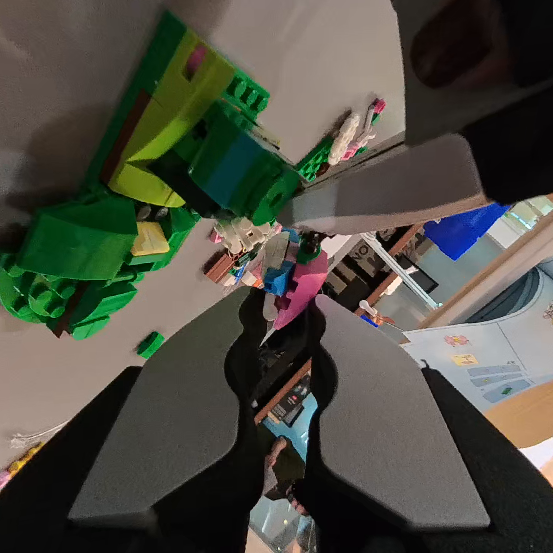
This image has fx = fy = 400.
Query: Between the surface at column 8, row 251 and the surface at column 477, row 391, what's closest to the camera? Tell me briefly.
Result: Looks like the surface at column 8, row 251.
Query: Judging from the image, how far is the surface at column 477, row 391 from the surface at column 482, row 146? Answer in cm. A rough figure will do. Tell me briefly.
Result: approx 49cm
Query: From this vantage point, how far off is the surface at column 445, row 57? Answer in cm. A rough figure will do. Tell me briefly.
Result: Estimated at 8cm.
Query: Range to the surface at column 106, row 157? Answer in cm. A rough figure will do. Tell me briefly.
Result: Roughly 10cm from the viewpoint.
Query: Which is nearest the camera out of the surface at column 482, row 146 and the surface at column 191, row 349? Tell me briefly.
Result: Looks like the surface at column 482, row 146.
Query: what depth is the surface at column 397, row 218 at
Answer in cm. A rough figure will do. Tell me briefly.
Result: Somewhere near 9cm.
